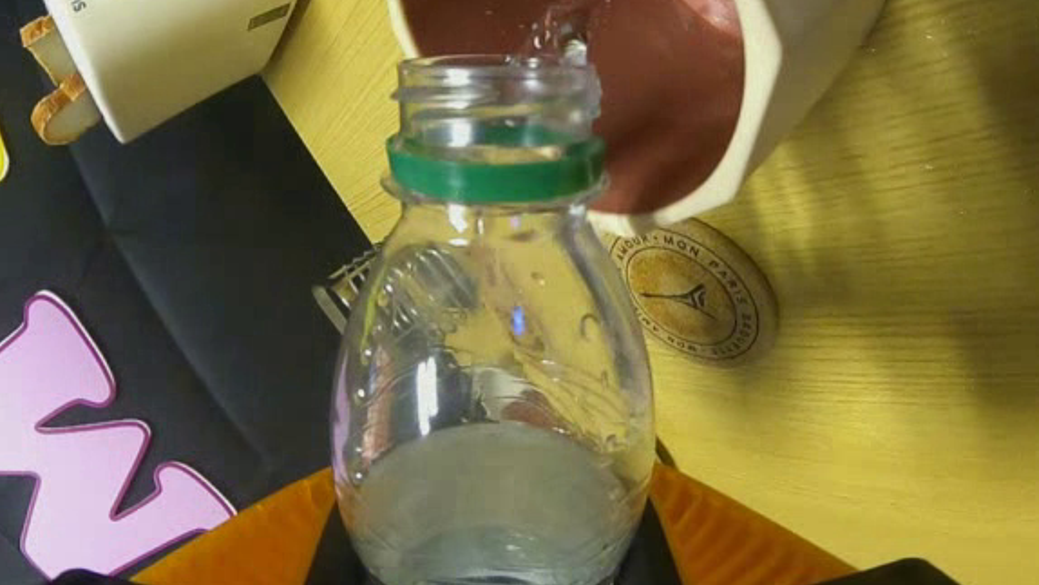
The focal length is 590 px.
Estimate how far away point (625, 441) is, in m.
0.095
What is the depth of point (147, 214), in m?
0.565
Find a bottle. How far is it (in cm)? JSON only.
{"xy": [489, 383], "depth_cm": 8.7}
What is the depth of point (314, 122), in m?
0.517
